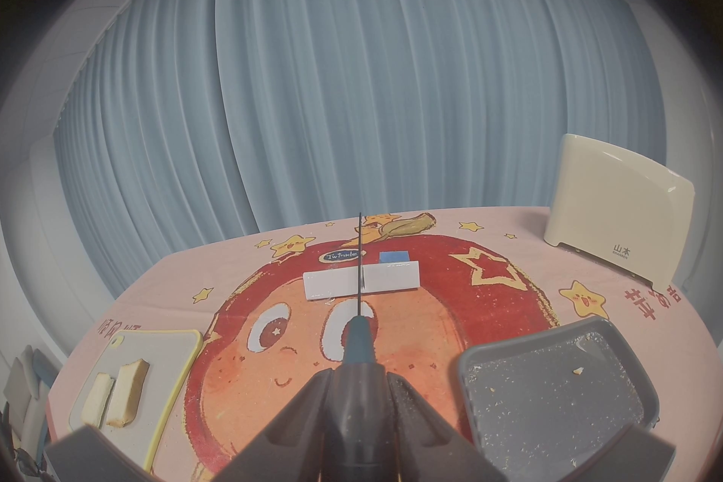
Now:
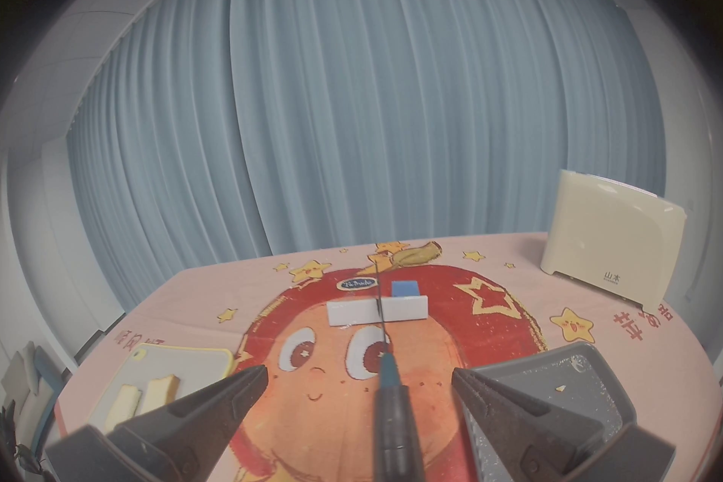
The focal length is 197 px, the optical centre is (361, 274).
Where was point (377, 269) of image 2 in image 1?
[365, 240]
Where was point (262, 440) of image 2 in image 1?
[221, 432]
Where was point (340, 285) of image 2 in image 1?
[323, 258]
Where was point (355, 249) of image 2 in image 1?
[342, 222]
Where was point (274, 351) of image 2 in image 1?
[244, 330]
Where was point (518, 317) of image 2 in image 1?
[524, 288]
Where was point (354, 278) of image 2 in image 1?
[338, 250]
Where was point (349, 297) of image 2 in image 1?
[331, 270]
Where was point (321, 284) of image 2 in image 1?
[302, 258]
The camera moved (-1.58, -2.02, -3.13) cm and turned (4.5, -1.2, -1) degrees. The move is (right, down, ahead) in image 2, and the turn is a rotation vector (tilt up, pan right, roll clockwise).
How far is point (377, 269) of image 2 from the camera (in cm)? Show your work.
Same point in image 1: (365, 240)
Lens distortion: small
With the camera's turn undone = (365, 240) rotated by (-4.5, 1.2, 1) degrees = (370, 256)
Disparity in y = 256 - 269 = -13 px
Pixels from centre = 256 - 274 = -18 px
Depth = (focal length · move down - pixels from centre · move ahead) / disparity = (197 · (-2.02) - (-18) · (-3.13)) / (-13) = (-397.94 - 56.34) / (-13) = -454.28 / (-13) = 34.9 cm
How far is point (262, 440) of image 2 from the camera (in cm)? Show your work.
Same point in image 1: (221, 432)
Lens distortion: too large to triangulate
Estimated depth ≈ 12.1 cm
